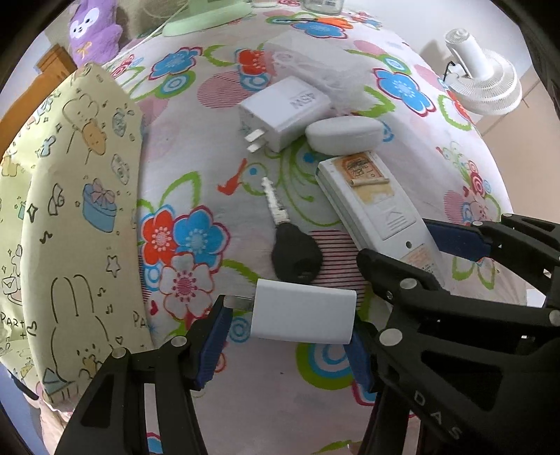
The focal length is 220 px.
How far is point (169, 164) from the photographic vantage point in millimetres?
146

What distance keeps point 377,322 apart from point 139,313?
158 mm

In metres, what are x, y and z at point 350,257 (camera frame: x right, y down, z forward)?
(0.044, 0.008, 0.135)

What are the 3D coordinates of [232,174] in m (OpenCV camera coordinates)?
(-0.035, -0.050, 0.144)

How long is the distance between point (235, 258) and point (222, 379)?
0.08 m

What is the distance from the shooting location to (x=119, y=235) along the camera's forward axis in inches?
4.20

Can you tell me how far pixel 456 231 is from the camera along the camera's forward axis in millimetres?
93

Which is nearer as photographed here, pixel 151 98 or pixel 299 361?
pixel 299 361

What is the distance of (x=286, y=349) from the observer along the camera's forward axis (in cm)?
12.4

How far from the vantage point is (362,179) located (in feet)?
0.40

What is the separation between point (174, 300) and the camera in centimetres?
12.7

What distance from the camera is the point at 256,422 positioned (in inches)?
4.42

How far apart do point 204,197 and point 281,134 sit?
0.07 m

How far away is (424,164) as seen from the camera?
0.496 ft

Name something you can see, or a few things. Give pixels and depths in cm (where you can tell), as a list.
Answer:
- white fan (482, 81)
- yellow cartoon-print pouch (66, 217)
- small white charger (303, 316): 8.8 cm
- black-headed key (294, 248): 13.3 cm

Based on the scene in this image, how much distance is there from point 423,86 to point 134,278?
371mm

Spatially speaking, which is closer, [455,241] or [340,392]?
[455,241]

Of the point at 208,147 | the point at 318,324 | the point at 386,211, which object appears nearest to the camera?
the point at 318,324
